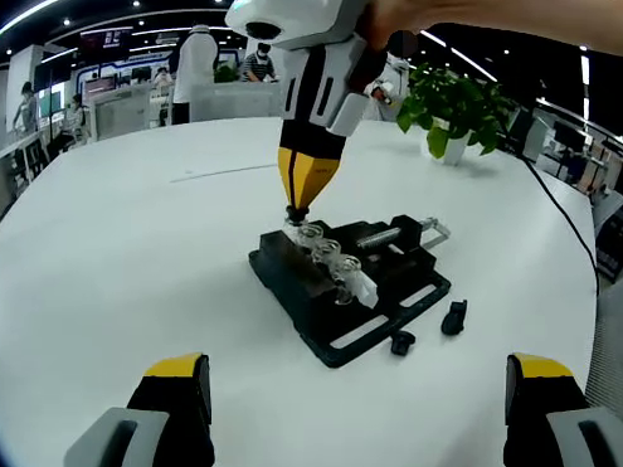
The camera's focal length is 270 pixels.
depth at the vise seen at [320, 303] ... 165mm
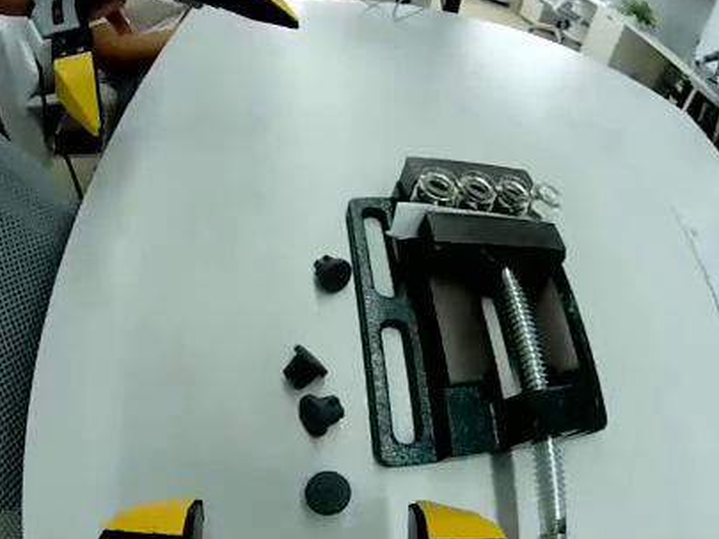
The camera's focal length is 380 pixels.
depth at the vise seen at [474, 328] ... 166mm
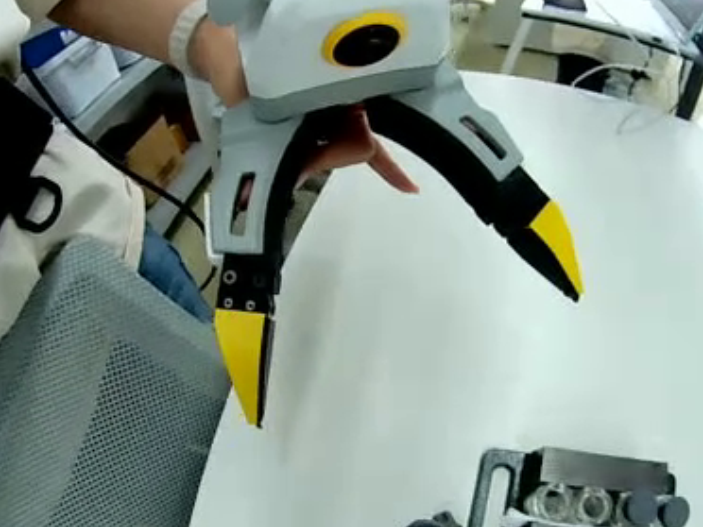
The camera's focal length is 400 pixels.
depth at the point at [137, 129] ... 1391mm
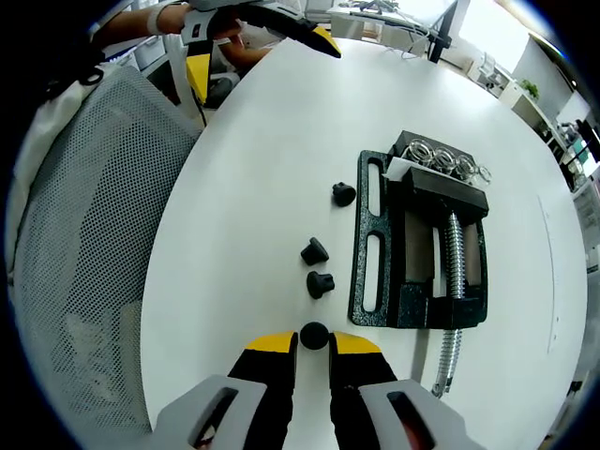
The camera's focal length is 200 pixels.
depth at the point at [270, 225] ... 153mm
